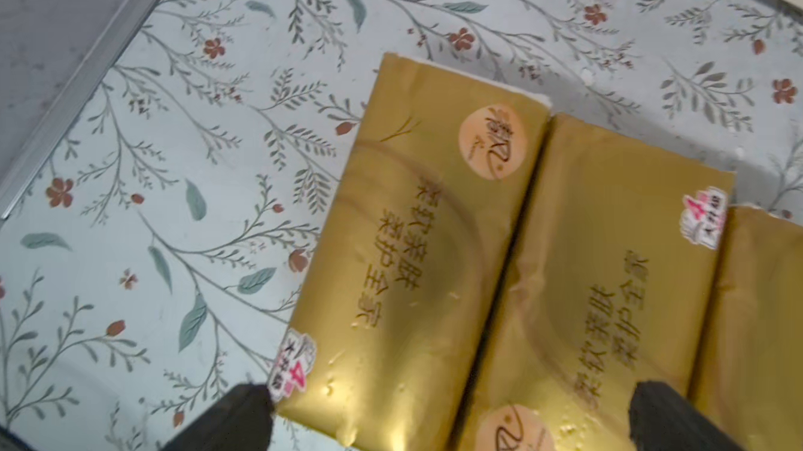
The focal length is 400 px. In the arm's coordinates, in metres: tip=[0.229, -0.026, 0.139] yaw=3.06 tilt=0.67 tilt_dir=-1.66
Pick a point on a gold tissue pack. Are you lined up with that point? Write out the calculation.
Gold tissue pack: at (379, 343)
Spot straight below the gripper: (461, 349)
Error right in the picture: about -0.031 m
Error up in the picture: about 0.003 m
Picture right, in the arm's axes = (cos(yaw), sin(yaw)) = (cos(3.06), sin(3.06)) = (-0.997, 0.082)
Picture up, in the arm's axes = (-sin(yaw), cos(yaw)) = (-0.082, -0.997)
Move = error right * picture right + error up * picture up = -0.031 * (-0.997, 0.082) + 0.003 * (-0.082, -0.997) = (0.031, -0.006) m
Goal = tip + move = (0.229, -0.026) + (0.031, -0.006) = (0.260, -0.032) m
Distance to move = sqrt(0.031^2 + (-0.006)^2) = 0.032 m
Lined up (within 0.02 m)? 0.032 >= 0.02, so no
